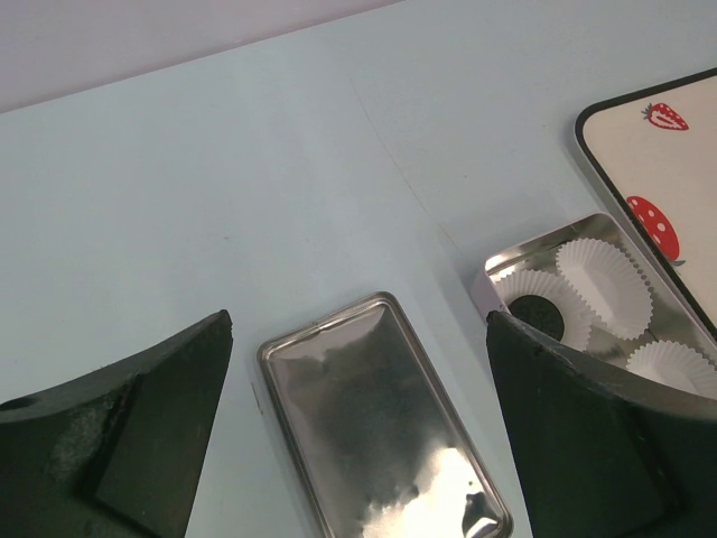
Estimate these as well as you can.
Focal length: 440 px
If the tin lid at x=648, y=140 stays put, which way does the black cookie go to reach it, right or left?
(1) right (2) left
(1)
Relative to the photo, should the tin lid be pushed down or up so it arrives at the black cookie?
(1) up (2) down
(2)
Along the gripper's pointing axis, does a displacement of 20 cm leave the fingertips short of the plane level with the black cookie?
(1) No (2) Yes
(1)
